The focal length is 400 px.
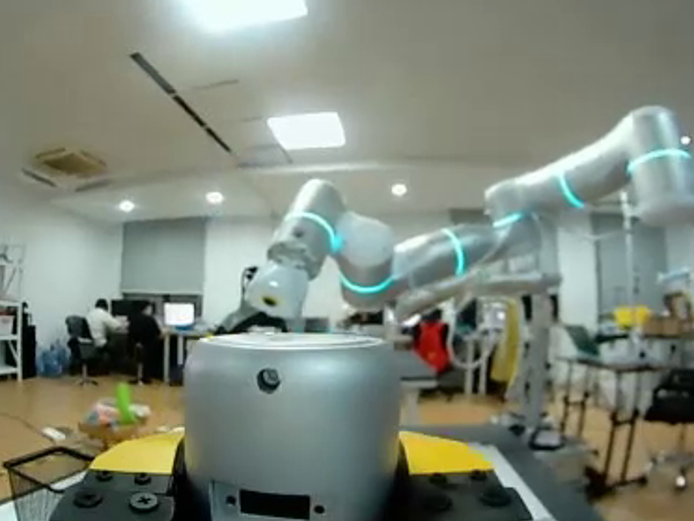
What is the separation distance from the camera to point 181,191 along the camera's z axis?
4544 mm

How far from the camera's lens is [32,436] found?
1.954 metres

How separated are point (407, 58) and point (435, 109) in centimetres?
73.4

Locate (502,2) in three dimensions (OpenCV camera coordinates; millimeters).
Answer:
(947, -1467, 1802)

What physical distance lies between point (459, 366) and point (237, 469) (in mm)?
4544

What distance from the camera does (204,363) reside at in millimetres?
75

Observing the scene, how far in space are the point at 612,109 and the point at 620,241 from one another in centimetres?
220.1

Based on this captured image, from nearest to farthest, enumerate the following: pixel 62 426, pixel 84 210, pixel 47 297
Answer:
pixel 62 426
pixel 47 297
pixel 84 210

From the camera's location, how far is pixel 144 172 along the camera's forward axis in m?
4.023

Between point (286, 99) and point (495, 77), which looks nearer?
point (495, 77)

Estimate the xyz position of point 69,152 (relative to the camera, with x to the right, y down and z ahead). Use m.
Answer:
(-2.832, -1.154, 3.256)

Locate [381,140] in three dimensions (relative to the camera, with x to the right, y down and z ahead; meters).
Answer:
(0.348, -1.142, 3.675)

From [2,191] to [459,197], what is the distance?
5.903 meters

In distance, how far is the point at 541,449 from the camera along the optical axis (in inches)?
66.61

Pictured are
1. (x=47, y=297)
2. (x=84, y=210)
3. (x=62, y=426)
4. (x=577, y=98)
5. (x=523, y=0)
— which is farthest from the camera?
(x=84, y=210)

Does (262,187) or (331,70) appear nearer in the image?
(331,70)

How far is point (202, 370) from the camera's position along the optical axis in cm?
7.5

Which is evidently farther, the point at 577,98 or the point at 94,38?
the point at 577,98

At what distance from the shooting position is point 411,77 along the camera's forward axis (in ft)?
8.701

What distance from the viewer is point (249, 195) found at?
4.813 meters

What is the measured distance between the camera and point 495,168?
4138mm

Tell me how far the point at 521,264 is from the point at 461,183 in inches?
104.07

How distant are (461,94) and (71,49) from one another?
2.849m
